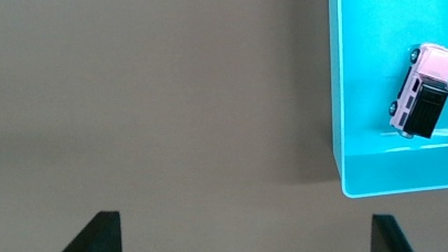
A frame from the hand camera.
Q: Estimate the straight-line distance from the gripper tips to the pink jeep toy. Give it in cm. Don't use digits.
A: Forty-five centimetres
